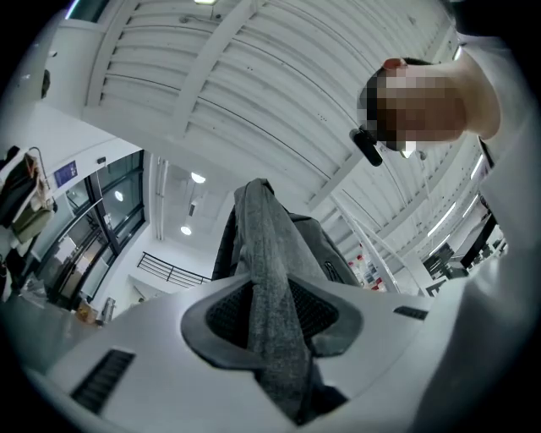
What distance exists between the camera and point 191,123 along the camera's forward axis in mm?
1137

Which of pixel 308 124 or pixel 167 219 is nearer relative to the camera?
pixel 308 124

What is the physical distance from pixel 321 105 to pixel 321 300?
1.760 metres

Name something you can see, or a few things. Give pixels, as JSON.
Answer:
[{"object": "grey cloth", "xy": [270, 254]}]

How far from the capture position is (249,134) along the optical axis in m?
1.291

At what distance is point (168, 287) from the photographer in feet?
11.339

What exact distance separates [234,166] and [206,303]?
165.0 cm

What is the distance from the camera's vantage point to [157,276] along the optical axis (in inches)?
135.03

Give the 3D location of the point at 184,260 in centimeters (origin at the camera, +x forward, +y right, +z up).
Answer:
(408.2, -313.4, -168.8)

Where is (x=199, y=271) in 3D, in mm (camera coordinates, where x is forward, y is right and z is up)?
(4145, -2595, -2087)

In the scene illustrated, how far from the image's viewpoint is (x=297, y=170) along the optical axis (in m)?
1.614

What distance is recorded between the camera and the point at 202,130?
1204 mm

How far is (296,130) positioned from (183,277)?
5.387 meters

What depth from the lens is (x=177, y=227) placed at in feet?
13.166

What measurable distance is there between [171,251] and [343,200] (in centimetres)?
552.6

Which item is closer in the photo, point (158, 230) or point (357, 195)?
point (357, 195)

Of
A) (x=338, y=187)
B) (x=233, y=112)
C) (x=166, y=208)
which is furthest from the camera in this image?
(x=166, y=208)

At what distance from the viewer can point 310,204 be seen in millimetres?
1937
